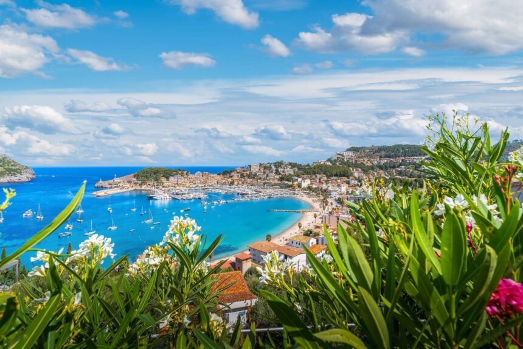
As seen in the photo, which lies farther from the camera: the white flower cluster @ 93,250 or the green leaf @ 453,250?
The white flower cluster.
